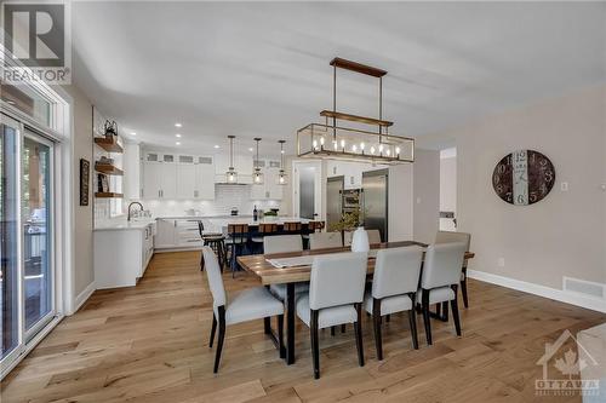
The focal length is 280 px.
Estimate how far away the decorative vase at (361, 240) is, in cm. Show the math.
Edge pixels: (360, 226), (360, 252)
Physical span ≈ 25.0 cm
Span in pixels = 252 − 226 = 26 px
Distance from the camera = focal length × physical span / span in pixels = 280 × 25.0 / 26 = 269.2 cm
